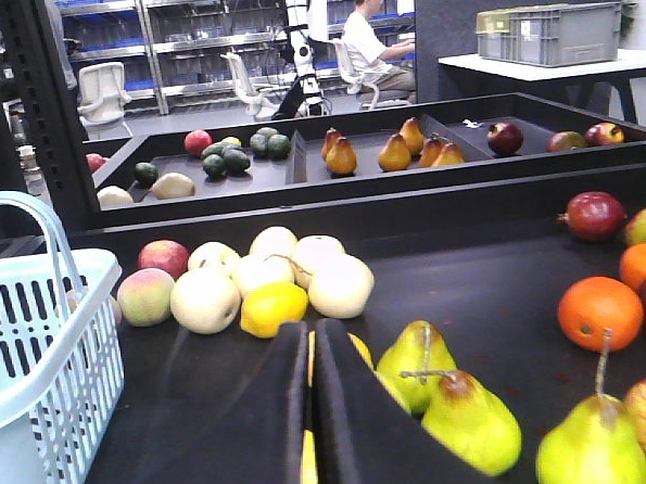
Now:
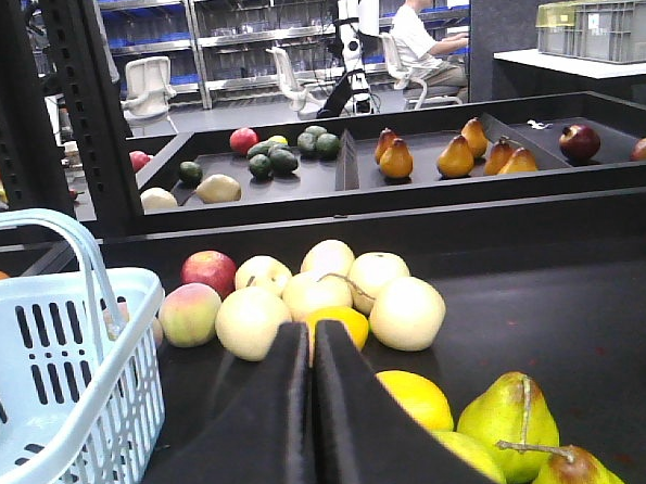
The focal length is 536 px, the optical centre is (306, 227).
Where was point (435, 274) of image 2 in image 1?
[371, 255]
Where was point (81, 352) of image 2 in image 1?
[46, 327]
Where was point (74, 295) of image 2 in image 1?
[39, 275]
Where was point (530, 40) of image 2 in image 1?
[471, 46]
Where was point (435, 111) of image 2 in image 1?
[378, 112]
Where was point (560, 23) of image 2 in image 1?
[497, 29]
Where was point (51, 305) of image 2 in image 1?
[17, 285]
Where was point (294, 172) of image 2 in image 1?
[247, 170]
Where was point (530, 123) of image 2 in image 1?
[465, 122]
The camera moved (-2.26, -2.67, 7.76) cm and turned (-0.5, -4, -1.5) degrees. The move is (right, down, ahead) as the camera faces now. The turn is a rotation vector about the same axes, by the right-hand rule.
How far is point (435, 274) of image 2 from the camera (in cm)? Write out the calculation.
In image 1: (371, 255)
Lens distortion: small
With the camera's turn undone = (371, 255) rotated by (0.5, 4, 1.5) degrees = (409, 253)
Disparity in x = 409 − 435 = -26 px
Pixels from centre = 409 − 306 = 103 px
Depth = (focal length × move right − pixels from centre × move ahead) ÷ disparity = (536 × (-2.26) − 103 × 7.76) ÷ (-26) = (-1211.36 − 799.28) ÷ (-26) = -2010.64 ÷ (-26) = 77.3 cm
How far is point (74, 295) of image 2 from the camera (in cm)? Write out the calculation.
In image 1: (39, 275)
Lens distortion: small
With the camera's turn undone = (39, 275) rotated by (0.5, 4, 1.5) degrees = (83, 263)
Disparity in y = 263 − 295 = -32 px
Pixels from centre = 263 − 227 = 36 px
Depth = (focal length × move down − pixels from centre × move ahead) ÷ disparity = (536 × (-2.67) − 36 × 7.76) ÷ (-32) = (-1431.12 − 279.36) ÷ (-32) = -1710.48 ÷ (-32) = 53.5 cm
